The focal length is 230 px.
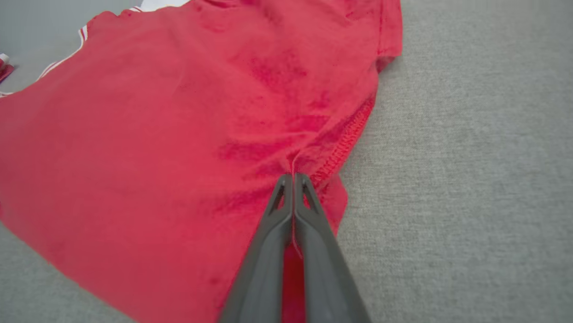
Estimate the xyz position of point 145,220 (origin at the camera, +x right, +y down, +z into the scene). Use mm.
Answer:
(-82, 34, 131)

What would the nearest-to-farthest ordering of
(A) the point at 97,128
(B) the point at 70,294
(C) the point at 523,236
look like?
(C) the point at 523,236, (B) the point at 70,294, (A) the point at 97,128

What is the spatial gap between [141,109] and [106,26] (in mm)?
204

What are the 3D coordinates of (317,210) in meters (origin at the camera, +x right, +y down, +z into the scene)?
(0.011, 0.017, 0.082)

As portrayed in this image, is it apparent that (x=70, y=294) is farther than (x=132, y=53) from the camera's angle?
No

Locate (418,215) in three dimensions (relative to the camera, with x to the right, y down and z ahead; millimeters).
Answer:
(63, 26, 108)

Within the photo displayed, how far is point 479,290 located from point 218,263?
115 mm

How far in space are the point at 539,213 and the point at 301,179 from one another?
110 mm

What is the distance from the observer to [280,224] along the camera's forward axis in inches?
2.98

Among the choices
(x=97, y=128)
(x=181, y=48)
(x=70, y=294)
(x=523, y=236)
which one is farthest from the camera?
(x=181, y=48)

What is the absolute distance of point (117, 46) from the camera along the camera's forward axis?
229 mm

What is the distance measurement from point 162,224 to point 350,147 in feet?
0.374

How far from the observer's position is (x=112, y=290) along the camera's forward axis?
0.118 meters

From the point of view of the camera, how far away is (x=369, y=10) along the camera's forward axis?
0.192m

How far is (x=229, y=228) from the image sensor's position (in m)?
0.121

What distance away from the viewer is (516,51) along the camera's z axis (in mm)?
153

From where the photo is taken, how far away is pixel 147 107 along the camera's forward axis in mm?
178

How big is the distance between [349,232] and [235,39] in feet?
0.600

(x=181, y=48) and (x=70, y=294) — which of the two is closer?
(x=70, y=294)

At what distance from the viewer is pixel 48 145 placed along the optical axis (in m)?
0.176

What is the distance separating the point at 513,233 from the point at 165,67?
10.11 inches

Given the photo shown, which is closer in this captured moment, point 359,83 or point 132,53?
point 359,83

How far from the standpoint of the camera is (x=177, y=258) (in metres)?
0.118
